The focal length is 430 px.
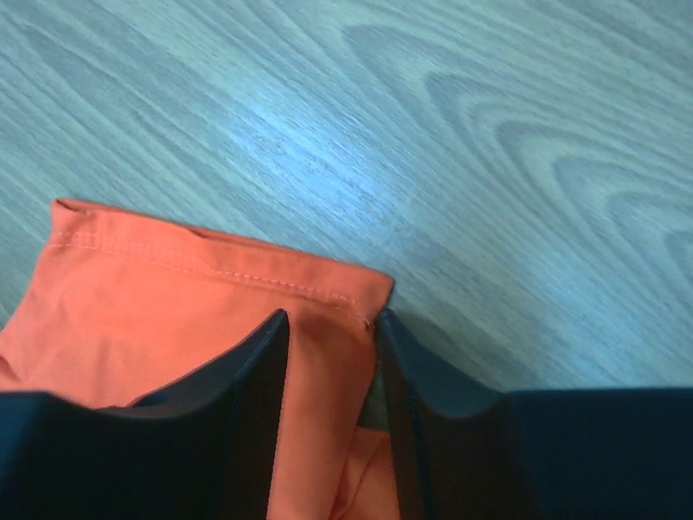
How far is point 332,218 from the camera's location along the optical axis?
157 millimetres

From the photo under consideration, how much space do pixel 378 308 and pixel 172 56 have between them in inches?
5.20

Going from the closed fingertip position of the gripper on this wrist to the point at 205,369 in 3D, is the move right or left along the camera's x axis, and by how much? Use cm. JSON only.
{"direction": "left", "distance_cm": 2.6}

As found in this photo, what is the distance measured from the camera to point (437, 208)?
0.479 ft

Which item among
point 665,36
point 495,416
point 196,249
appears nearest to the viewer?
point 495,416

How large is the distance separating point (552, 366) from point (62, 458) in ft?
0.450

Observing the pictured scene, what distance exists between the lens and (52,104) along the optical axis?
0.629ft

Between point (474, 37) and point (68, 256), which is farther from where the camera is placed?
point (68, 256)

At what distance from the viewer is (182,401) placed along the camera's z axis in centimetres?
7.2

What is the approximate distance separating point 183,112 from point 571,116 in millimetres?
144

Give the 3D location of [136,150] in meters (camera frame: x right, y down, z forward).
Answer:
(-0.091, -0.048, 0.180)

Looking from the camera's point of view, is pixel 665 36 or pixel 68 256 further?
pixel 68 256

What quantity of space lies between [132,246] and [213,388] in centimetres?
12.2

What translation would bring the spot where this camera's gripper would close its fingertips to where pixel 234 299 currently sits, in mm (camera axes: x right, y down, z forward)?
(-39, -5, 17)

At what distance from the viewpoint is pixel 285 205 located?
162mm

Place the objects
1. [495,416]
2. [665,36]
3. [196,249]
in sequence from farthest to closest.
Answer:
[196,249] → [665,36] → [495,416]

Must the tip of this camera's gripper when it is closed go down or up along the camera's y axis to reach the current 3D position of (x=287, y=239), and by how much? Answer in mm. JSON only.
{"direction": "up", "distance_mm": 28}

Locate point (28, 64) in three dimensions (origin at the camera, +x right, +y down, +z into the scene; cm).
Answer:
(-14.9, -9.2, 19.5)

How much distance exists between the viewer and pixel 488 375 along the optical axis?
144 millimetres

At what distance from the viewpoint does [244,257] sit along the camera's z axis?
164 mm

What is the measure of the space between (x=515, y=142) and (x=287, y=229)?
0.086 m

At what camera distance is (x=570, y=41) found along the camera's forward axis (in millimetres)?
132

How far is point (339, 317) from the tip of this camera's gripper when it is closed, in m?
0.006

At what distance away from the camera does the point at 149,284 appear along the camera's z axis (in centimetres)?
17.6

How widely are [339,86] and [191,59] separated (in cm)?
6.5

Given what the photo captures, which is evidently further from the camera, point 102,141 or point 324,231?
point 102,141

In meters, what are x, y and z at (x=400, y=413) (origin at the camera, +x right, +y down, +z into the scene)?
(0.011, 0.032, 0.089)
